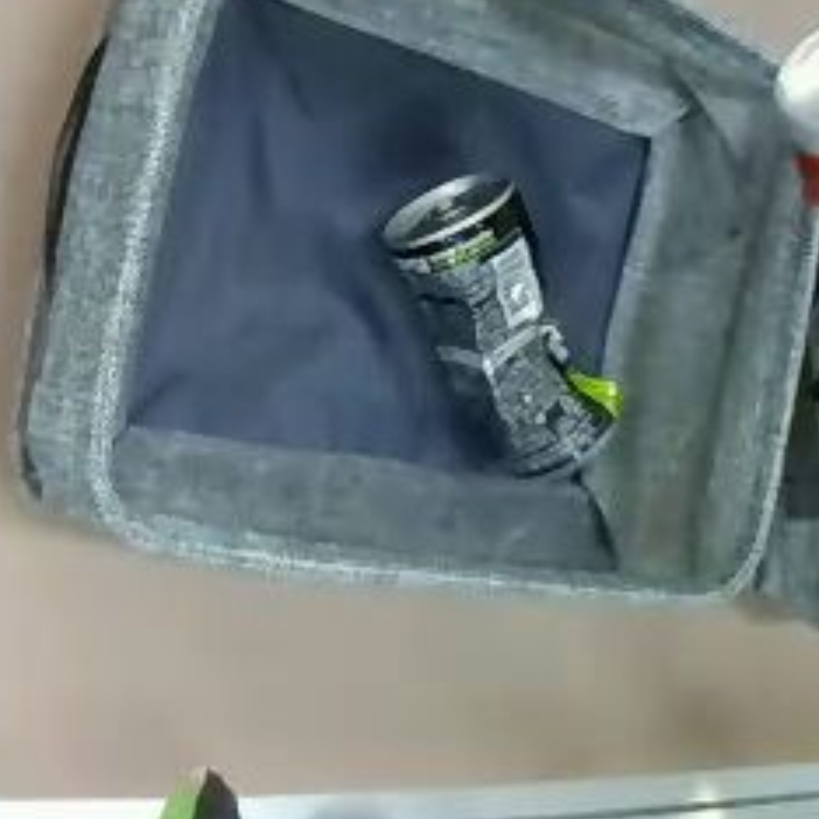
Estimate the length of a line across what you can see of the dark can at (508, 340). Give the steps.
Physical size ~ 12.2 cm
Edge pixels: (436, 186), (570, 472)
Apparent size = sqrt((570 - 436)**2 + (472 - 186)**2) = 316 px
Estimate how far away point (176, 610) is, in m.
0.445
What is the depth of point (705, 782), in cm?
85.2
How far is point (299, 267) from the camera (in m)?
0.450
